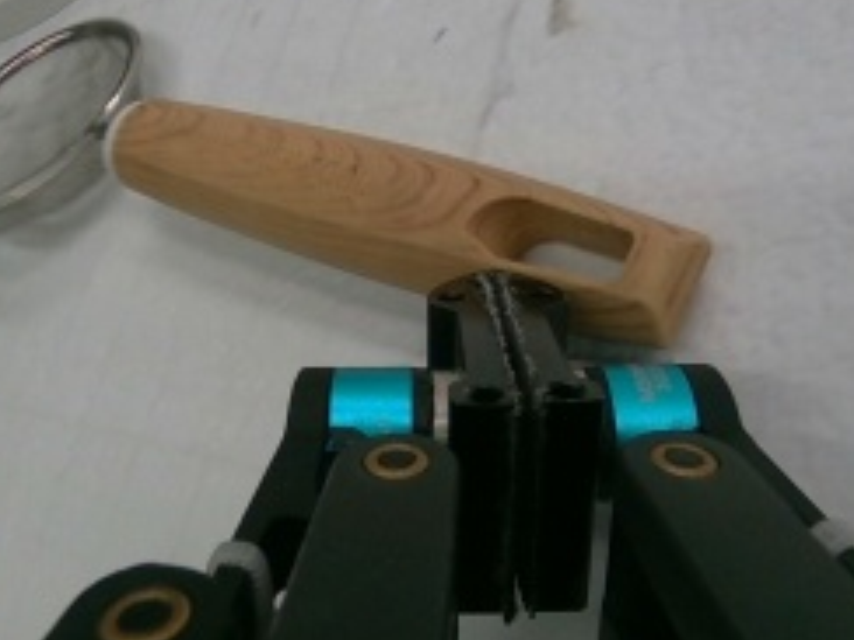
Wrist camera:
Does the smooth pale wooden handle fit in 3.4 cm of space side to side? Format: JSON

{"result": true}

